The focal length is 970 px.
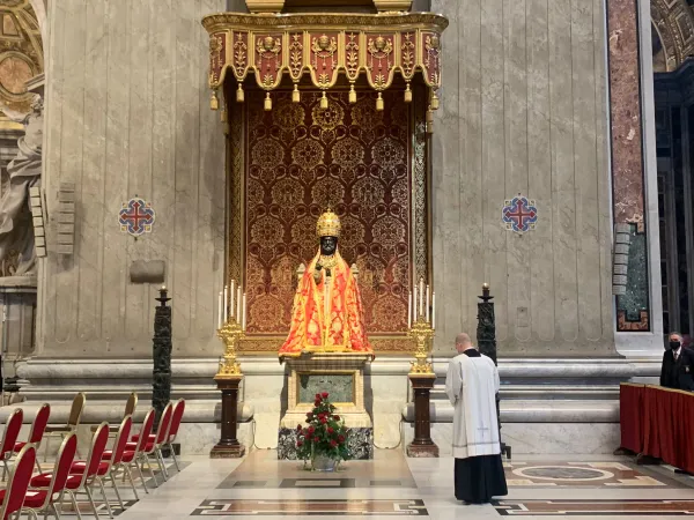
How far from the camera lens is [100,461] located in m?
7.15

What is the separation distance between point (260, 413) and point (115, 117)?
410 centimetres

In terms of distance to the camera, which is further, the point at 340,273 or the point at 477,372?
the point at 340,273

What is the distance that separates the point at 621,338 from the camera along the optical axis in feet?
40.7

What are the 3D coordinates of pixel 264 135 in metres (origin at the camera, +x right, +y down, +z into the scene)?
(-1.06, -1.60, 12.46)

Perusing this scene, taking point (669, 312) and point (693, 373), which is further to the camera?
point (669, 312)

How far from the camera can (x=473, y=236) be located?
1198cm

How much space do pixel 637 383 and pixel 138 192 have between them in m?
6.54

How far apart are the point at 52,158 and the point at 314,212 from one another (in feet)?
10.9

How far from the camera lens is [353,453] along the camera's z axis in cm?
1064

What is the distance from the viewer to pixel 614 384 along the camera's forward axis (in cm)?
1174

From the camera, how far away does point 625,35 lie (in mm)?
12945

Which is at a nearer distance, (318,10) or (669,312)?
(318,10)

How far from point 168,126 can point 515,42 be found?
177 inches

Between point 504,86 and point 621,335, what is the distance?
352 cm

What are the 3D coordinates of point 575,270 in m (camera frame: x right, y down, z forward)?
(2.80, 0.13, 11.88)

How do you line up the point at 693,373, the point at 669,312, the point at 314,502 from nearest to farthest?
the point at 314,502 < the point at 693,373 < the point at 669,312

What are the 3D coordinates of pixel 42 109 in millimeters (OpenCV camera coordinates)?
(-4931, -2442, 15664)

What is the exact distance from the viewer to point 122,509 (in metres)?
7.76

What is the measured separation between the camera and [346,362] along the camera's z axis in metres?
11.0

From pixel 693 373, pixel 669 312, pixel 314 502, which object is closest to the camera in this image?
pixel 314 502

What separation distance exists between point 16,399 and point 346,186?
5.89 metres

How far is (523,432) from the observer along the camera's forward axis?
1133 cm
